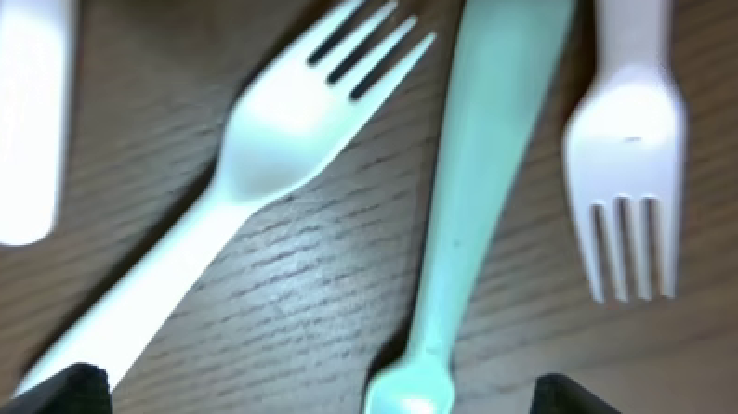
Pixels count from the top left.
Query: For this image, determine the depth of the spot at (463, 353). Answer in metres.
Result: Maybe 0.177 m.
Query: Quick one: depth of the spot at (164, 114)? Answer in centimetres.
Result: 13.9 cm, roughly.
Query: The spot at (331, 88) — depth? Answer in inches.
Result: Estimated at 5.4 in.
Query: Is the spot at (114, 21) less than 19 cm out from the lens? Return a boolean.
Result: True
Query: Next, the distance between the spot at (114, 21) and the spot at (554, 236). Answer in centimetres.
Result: Straight line: 11.9 cm.
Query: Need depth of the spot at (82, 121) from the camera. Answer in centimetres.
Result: Maybe 13.8 cm.
